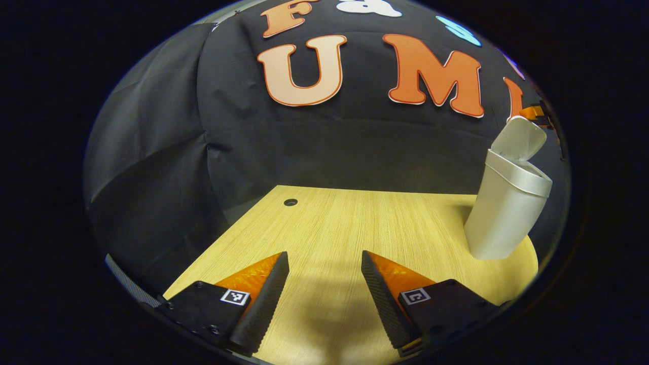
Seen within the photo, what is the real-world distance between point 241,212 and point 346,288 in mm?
588

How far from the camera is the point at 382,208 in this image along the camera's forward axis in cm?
52.4

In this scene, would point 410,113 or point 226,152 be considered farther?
point 226,152

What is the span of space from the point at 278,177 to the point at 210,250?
426mm

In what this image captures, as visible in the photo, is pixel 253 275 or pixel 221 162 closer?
pixel 253 275

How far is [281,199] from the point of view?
0.617 metres

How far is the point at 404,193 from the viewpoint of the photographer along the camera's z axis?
59.7cm

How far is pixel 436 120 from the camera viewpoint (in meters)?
0.394

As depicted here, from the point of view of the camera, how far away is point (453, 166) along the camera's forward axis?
1.542 feet

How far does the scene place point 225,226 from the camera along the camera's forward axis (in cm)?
61.8

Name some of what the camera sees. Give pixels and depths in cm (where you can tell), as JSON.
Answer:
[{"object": "pale wooden tabletop", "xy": [354, 227], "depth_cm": 45.2}, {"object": "white plastic desktop bin", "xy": [504, 213]}]

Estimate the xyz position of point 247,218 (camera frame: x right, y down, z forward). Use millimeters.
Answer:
(-266, 128, 513)

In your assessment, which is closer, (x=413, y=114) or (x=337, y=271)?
(x=337, y=271)

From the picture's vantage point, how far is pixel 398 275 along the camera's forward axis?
97 millimetres

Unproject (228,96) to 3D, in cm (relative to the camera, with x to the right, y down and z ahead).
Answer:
(-34.6, -36.7, 42.8)

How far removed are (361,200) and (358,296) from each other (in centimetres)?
38.8

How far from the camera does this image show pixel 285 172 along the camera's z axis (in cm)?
64.7

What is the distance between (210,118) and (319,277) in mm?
657
